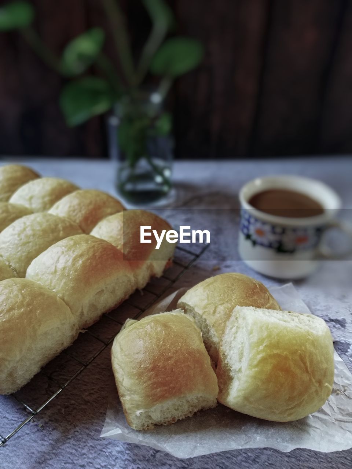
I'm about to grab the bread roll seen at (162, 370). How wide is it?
My estimate is 6 centimeters.
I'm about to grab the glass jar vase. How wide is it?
My estimate is 6 centimeters.
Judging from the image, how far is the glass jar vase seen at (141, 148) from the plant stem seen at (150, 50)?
Just about 13 centimeters.
